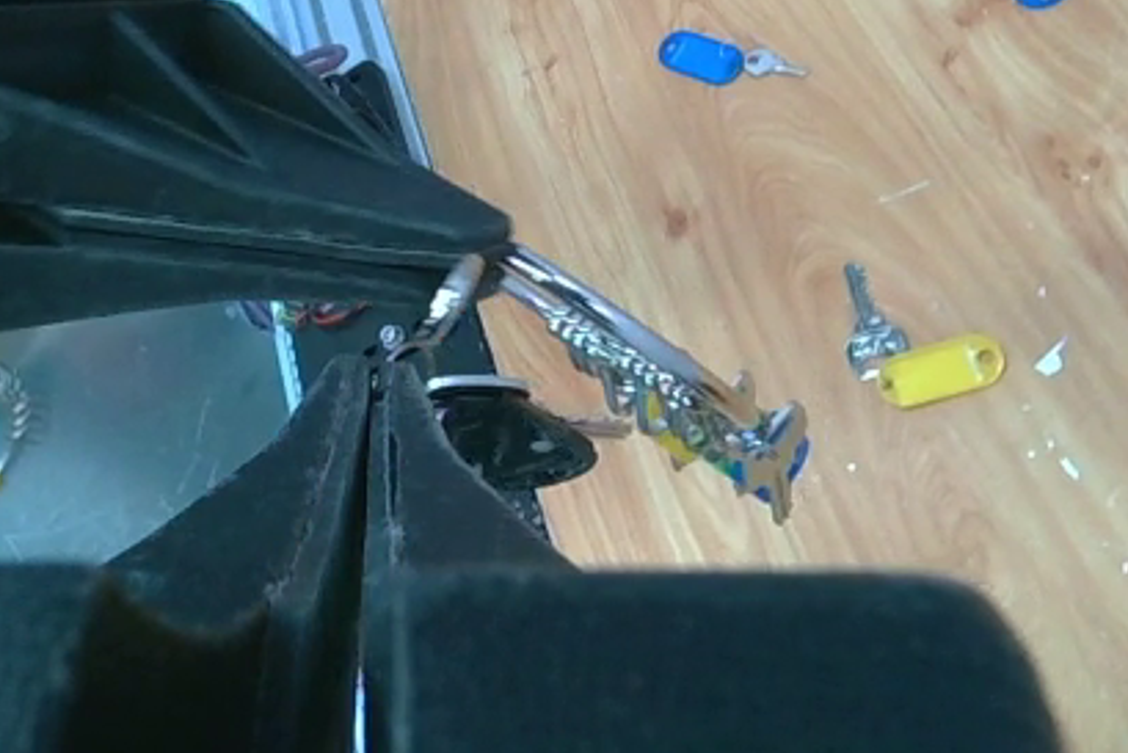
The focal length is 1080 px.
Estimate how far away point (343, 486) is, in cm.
9.8
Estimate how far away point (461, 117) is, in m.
0.633
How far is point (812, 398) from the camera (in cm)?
46.4
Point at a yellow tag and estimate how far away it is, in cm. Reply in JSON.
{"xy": [958, 365], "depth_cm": 43.2}
